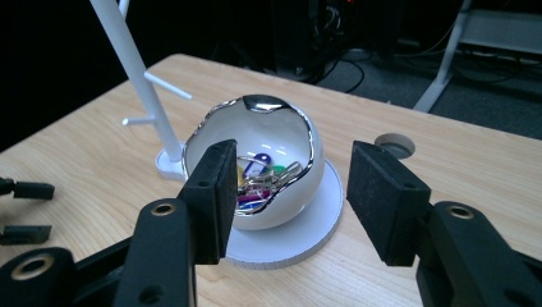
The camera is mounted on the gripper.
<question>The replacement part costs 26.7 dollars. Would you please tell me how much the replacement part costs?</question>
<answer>26.7 dollars</answer>
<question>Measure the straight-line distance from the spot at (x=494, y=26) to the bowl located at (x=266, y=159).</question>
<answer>It's about 1.48 m.</answer>
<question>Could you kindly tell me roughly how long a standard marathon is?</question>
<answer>About 42.2 kilometres</answer>
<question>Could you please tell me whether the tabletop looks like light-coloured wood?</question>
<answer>Yes, it does.</answer>
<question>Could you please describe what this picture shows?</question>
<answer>A robot's dark gripper fingers are open in front of a round white bowl with a silvery rim, which holds small colourful items and sits on a white disc on a wooden table beside a white stand with pegs.</answer>
